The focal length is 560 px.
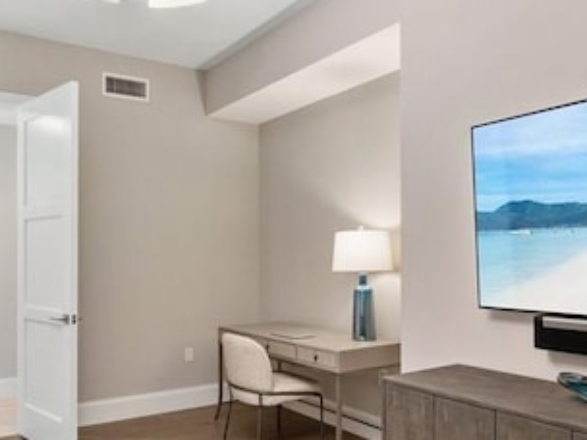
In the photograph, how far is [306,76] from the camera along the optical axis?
379 cm

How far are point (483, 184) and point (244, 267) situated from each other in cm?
281

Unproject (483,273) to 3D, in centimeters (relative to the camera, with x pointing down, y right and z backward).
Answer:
(24, 82, -243)

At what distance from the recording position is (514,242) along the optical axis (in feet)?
7.64

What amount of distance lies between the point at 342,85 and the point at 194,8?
1108 mm

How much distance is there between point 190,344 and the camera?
15.1 ft

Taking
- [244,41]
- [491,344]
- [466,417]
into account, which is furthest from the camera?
[244,41]

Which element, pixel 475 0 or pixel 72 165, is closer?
pixel 475 0

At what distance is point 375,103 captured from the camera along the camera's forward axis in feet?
12.8

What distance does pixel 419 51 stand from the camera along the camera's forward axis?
2881mm

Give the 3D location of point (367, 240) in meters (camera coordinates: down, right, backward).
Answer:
(0.14, 0.46, -3.55)

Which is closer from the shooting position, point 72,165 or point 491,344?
point 491,344

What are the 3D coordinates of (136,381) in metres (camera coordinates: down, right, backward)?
(1.30, -1.26, -4.28)

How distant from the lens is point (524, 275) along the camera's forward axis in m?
2.27

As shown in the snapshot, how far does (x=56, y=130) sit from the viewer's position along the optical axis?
3639mm

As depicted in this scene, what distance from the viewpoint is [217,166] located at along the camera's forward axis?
15.9 ft

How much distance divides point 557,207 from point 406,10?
1333mm

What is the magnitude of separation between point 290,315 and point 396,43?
2.28 meters

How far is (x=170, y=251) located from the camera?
4.57 metres

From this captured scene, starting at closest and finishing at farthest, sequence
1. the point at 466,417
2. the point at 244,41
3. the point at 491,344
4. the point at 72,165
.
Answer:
the point at 466,417
the point at 491,344
the point at 72,165
the point at 244,41

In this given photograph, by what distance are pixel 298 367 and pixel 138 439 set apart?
1434 mm

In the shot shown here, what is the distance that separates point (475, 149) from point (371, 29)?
102 cm
